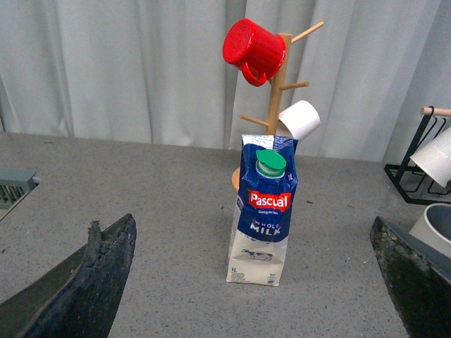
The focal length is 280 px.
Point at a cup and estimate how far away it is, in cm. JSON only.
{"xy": [299, 119], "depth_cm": 50.9}
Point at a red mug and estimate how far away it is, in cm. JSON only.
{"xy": [256, 51], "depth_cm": 39.9}
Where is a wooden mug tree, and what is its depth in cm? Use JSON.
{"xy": [277, 81], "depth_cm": 46.6}
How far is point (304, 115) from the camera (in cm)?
51.2
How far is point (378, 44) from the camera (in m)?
0.57
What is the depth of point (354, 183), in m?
0.62
